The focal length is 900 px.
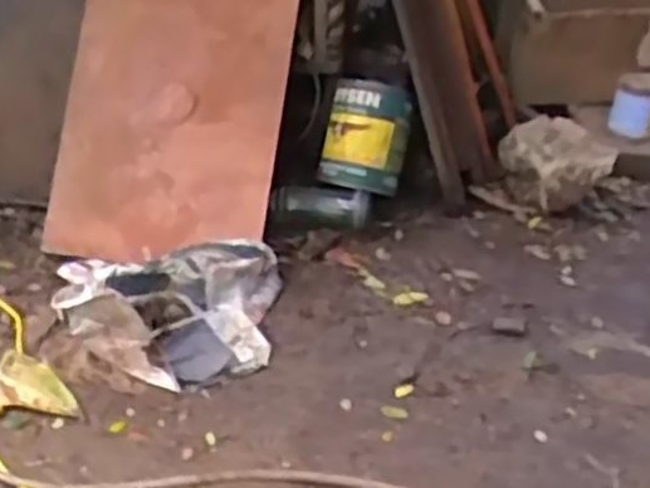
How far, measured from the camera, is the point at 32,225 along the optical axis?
1783 millimetres

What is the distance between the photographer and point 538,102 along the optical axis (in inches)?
92.76

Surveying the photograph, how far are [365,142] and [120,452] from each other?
0.832m

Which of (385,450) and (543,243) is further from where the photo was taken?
(543,243)

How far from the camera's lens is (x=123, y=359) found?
134.5 centimetres

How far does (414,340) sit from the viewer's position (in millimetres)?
1538

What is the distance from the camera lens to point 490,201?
190.4 centimetres

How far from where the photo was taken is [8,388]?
4.291 feet

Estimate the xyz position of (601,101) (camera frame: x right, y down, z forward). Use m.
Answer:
(0.721, -0.372, 2.389)

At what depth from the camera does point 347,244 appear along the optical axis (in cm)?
173.9

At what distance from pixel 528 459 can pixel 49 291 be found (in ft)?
2.838

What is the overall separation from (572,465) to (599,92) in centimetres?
135.2

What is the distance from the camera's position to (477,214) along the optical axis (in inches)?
73.28

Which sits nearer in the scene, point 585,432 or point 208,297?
point 585,432

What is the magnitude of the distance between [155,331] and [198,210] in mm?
363

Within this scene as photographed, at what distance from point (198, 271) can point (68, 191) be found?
1.076ft

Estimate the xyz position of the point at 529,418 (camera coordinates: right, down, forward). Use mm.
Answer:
(302, 257, 1344)

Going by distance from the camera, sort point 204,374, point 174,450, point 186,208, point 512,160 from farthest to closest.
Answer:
point 512,160 → point 186,208 → point 204,374 → point 174,450

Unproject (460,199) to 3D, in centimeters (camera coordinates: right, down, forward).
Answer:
(27.6, -9.1, 185.1)

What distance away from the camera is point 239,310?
1.481 metres

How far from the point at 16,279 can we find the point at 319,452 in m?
0.676

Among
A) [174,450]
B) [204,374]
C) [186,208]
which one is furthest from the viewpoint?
[186,208]

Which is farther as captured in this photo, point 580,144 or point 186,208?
point 580,144
